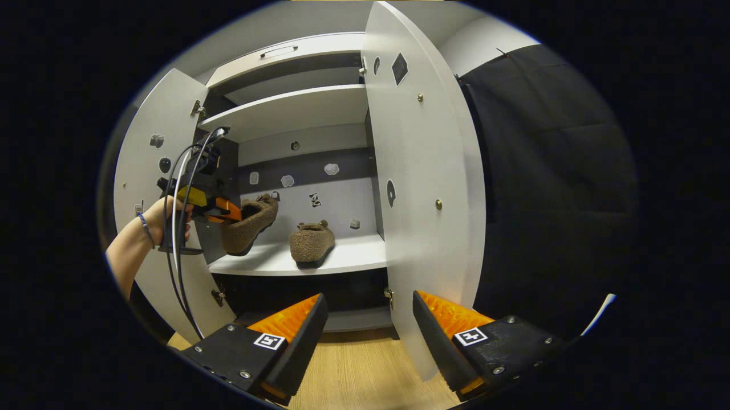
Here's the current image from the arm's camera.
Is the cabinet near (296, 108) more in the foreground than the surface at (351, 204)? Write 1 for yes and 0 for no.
1

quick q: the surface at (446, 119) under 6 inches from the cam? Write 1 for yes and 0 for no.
1

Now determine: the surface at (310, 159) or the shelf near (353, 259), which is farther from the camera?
The surface at (310, 159)

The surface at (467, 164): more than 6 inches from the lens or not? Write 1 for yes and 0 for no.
0

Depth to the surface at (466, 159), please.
About 3.8 inches

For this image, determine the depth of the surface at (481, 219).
About 4.1 inches

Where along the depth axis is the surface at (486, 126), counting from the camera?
About 31.7 inches

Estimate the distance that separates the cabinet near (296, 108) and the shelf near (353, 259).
About 19.2 inches

